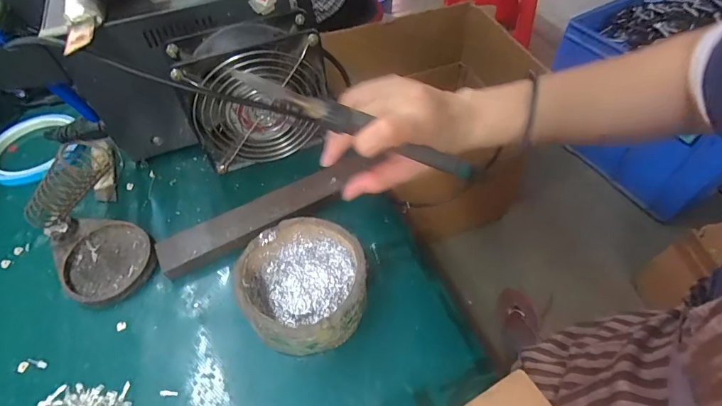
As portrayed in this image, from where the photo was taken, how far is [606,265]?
108.5 centimetres

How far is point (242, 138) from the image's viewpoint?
360 millimetres

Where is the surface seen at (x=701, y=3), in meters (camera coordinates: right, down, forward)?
(0.892, -0.522, 1.045)

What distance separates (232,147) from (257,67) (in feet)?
0.27

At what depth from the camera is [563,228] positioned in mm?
1111

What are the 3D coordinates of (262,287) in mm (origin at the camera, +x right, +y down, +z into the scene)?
(-75, 65, 305)

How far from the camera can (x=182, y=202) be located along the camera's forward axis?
36.5cm

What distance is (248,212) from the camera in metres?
0.34

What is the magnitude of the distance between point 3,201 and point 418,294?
0.39 m

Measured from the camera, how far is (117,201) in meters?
0.36

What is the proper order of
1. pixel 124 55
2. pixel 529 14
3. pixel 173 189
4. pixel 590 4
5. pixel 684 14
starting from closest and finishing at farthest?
pixel 124 55 < pixel 173 189 < pixel 684 14 < pixel 529 14 < pixel 590 4

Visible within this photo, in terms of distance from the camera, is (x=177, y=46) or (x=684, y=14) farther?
(x=684, y=14)

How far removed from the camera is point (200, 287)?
308 mm

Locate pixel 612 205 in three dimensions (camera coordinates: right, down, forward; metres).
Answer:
(0.695, 0.007, 1.104)

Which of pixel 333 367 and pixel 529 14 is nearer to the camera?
pixel 333 367

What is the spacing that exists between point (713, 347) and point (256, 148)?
34.4 centimetres

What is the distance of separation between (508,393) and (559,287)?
927 mm

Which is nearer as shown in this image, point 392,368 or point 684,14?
point 392,368

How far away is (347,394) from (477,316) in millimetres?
816

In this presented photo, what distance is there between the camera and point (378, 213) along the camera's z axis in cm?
34.9

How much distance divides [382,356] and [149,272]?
0.19 meters

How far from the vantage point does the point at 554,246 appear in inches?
43.35

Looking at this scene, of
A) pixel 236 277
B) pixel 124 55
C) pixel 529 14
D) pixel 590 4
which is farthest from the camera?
pixel 590 4
